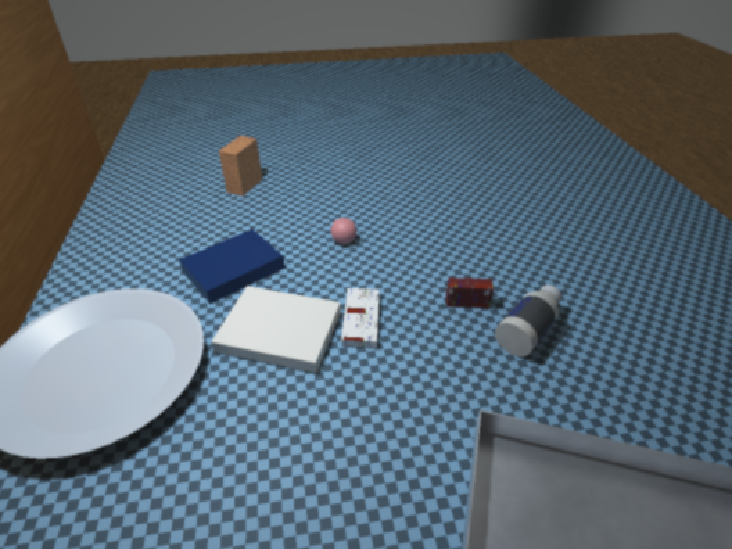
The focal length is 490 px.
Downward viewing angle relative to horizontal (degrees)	40°
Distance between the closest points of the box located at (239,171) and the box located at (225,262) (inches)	6 inches
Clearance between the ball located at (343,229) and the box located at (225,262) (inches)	4 inches
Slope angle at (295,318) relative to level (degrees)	0°
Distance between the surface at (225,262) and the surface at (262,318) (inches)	5 inches
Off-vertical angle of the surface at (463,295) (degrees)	0°
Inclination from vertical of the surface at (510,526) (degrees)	90°
